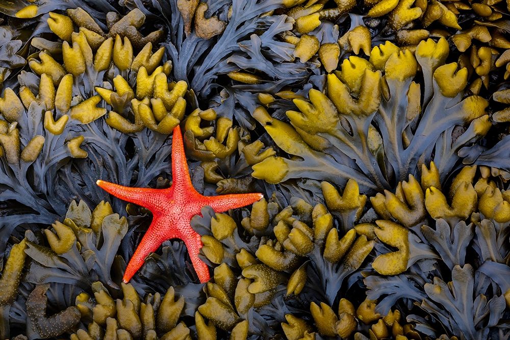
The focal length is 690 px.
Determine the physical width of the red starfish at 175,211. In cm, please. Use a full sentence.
The breadth of the red starfish at 175,211 is about 8.6 cm.

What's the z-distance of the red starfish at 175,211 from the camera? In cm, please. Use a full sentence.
The red starfish at 175,211 is at a depth of 41.5 cm.

